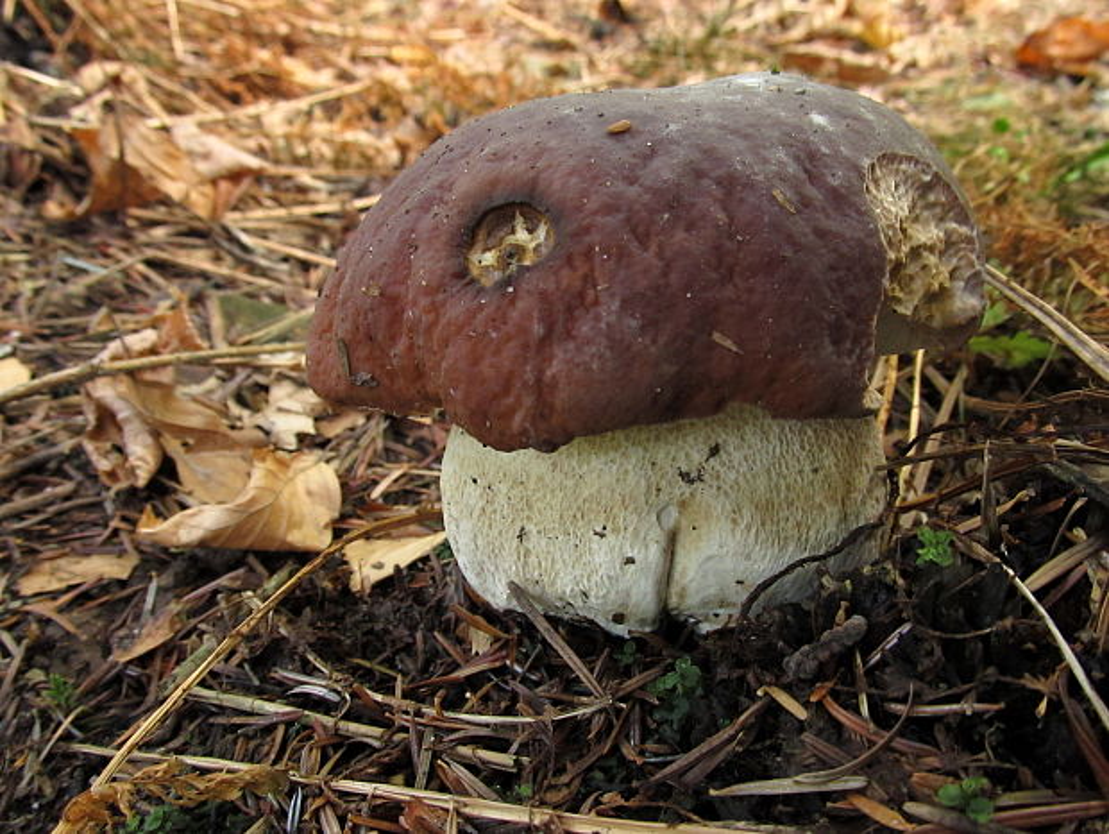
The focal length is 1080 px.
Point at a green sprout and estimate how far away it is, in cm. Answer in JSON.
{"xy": [677, 695], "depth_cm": 18.5}
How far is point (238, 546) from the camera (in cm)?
23.9
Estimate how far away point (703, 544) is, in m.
0.186
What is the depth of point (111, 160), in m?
0.361
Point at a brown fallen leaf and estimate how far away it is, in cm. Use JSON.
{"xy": [152, 163], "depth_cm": 37.4}
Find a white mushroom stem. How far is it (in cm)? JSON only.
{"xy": [664, 514], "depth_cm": 18.7}
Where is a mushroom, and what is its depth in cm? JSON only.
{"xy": [651, 331], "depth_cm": 16.0}
